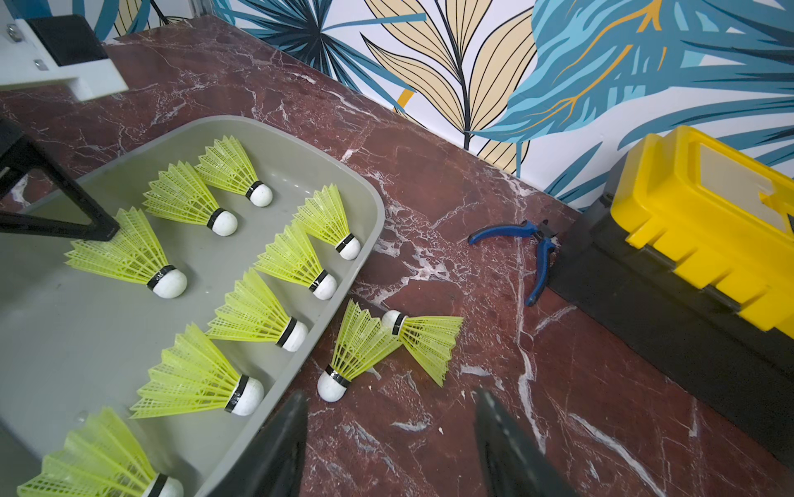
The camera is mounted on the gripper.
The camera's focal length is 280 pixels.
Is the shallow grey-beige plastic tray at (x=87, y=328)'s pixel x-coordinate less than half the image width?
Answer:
Yes
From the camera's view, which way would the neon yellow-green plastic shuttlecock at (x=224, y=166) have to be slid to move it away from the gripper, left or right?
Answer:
Left
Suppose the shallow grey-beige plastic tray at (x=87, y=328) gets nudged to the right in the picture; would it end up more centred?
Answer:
Yes
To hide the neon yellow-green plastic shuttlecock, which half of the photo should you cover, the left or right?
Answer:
Left
